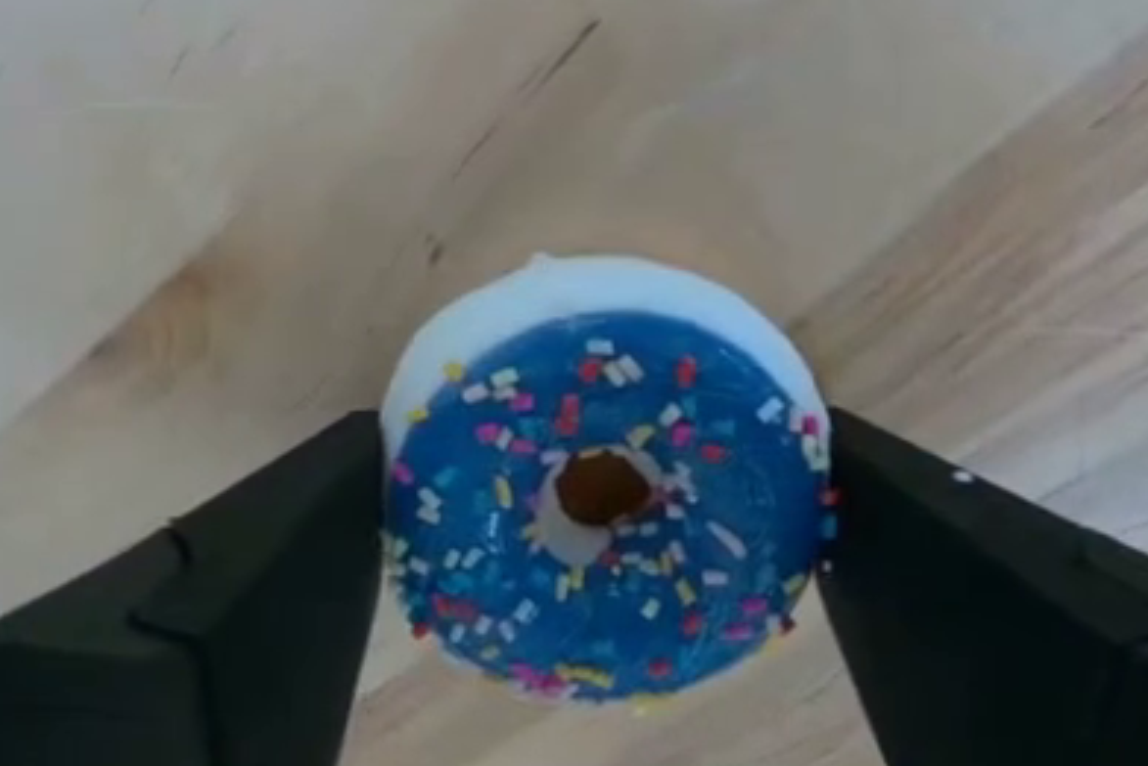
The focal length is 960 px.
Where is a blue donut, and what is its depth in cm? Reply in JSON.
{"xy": [629, 383], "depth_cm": 9.3}
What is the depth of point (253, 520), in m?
0.076
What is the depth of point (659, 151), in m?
0.103
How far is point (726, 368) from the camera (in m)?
0.093
